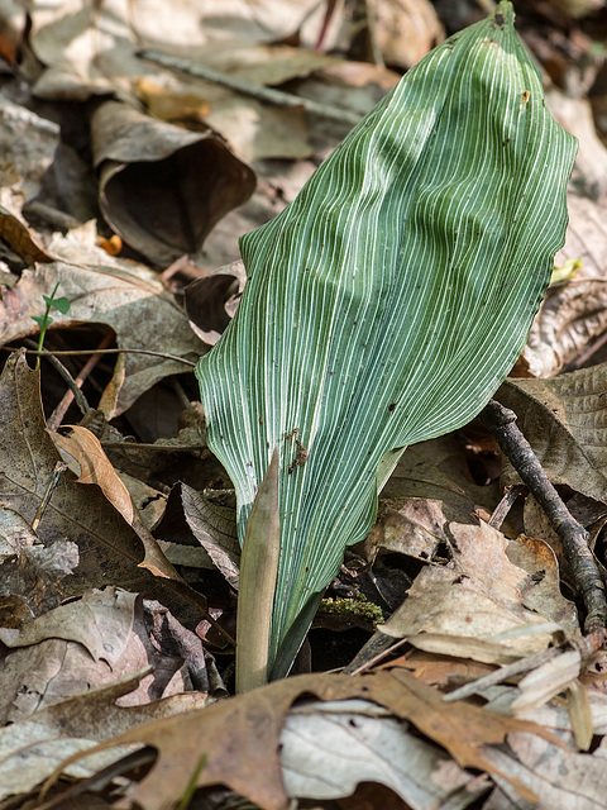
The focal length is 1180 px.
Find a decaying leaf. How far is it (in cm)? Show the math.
Pixel: (367, 756)
Edges: (281, 735), (486, 786)
Size in pixels = sqrt((486 - 281)^2 + (786 - 735)^2) = 211 px
Actual size: about 4.9 cm
Distance from the camera = focal length * actual size / size in pixels = 1180 * 4.9 / 211 = 27.4 cm
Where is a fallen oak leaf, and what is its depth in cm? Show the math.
Pixel: (261, 729)
Edges: (56, 771), (549, 733)
Size in pixels = sqrt((549 - 56)^2 + (771 - 733)^2) = 494 px
Actual size: about 11.3 cm
Distance from the camera = focal length * actual size / size in pixels = 1180 * 11.3 / 494 = 27.0 cm
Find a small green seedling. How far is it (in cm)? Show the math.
Pixel: (47, 317)
Edges: (36, 368), (60, 281)
Size in pixels = sqrt((60 - 36)^2 + (368 - 281)^2) = 90 px
Actual size: about 3.0 cm
Distance from the camera = focal length * actual size / size in pixels = 1180 * 3.0 / 90 = 39.3 cm
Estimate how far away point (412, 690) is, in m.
0.283
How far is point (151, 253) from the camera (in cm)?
47.9
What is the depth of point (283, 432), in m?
0.335
